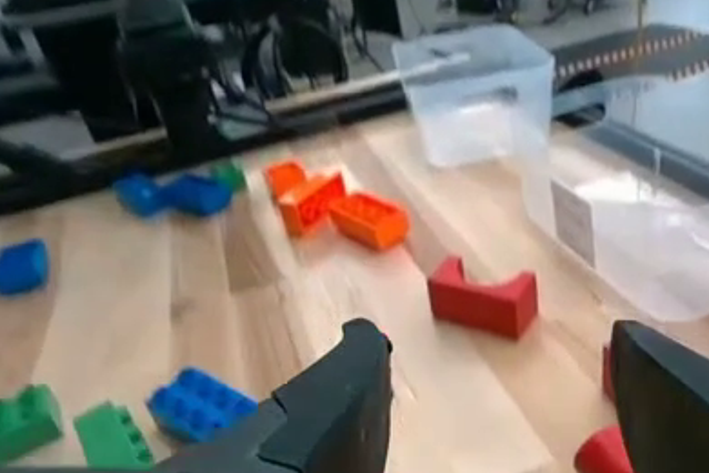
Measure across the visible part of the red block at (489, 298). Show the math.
Real size: about 6.9 cm
Endpoints: (427, 284), (537, 309)
Size in pixels = sqrt((537 - 427)^2 + (309 - 284)^2) = 113 px
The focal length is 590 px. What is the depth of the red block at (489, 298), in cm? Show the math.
Distance from the camera = focal length * real size / size in pixels = 590 * 6.9 / 113 = 36.0 cm
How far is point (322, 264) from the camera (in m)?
0.449
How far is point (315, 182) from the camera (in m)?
0.512
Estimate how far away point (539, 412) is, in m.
0.302
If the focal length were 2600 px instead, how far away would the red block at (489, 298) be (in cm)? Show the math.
Distance from the camera = focal length * real size / size in pixels = 2600 * 6.9 / 113 = 158.8 cm
